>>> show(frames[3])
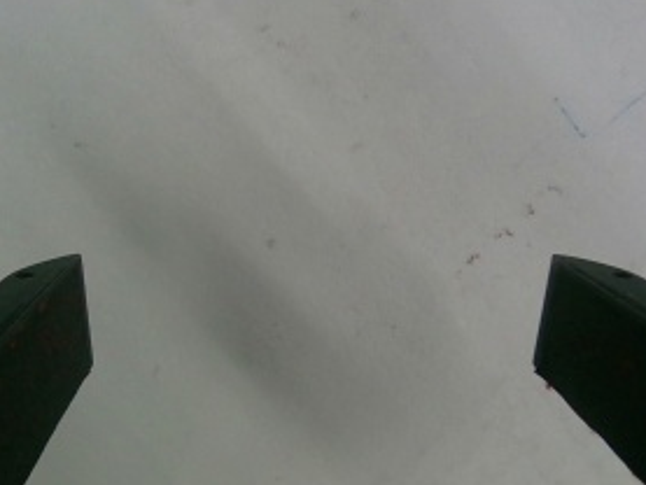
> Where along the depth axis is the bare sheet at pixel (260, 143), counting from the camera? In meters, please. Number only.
0.139
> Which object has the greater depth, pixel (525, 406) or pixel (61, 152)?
pixel (525, 406)
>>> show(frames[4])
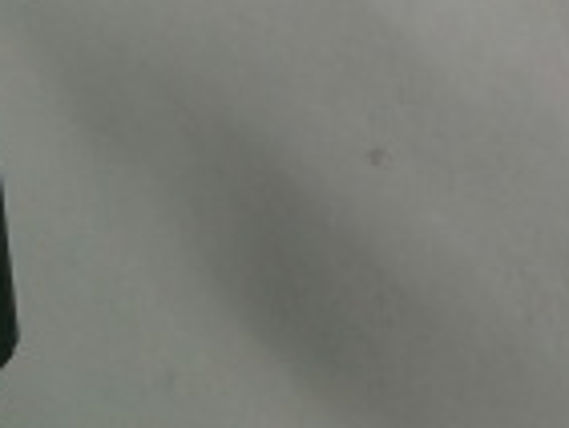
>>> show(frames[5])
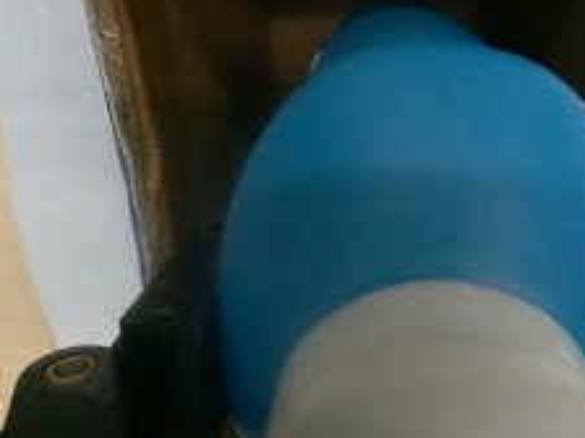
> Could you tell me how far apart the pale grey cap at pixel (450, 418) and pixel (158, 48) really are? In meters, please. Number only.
0.097
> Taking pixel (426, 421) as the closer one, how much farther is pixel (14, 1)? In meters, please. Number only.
0.226
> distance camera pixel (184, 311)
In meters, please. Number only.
0.074
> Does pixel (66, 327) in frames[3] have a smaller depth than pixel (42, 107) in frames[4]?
yes
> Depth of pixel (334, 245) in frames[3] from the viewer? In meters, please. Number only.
0.145
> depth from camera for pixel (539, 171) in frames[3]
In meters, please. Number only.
0.150
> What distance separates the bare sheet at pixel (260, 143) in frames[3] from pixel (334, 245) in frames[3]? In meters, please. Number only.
0.035
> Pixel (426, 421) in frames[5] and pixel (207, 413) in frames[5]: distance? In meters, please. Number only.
0.039
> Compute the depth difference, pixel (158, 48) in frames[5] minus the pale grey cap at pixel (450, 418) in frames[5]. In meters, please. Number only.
0.071
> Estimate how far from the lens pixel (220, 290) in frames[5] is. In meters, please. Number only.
0.081
